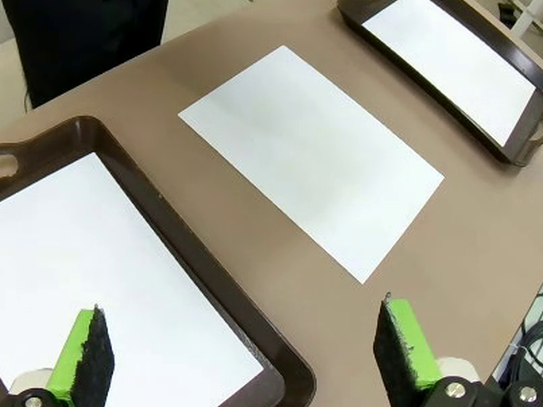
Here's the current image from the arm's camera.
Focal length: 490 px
Question: Would the tray at pixel 538,123 be in the half of this photo touching the neighbouring image if the neighbour went on the right?
Answer: Yes.

Question: Gust hitting the tray at pixel 538,123 on its centre-facing side: would it move right or left in the photo?
Answer: Right.

